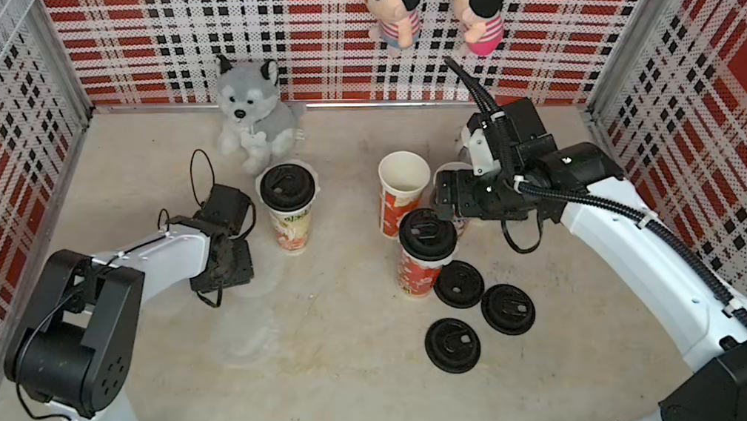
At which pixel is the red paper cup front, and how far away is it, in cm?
(417, 282), 87.5 cm
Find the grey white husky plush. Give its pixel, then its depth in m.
(258, 123), 1.040 m
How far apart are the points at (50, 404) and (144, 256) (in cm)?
15.8
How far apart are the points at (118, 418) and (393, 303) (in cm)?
50.2
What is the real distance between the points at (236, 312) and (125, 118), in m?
0.567
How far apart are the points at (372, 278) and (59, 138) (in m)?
0.747
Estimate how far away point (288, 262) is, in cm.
99.0
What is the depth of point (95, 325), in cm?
48.2
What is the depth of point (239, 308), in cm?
93.6
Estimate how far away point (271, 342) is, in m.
0.895
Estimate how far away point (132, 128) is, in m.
1.226
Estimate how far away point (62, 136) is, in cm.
120.4
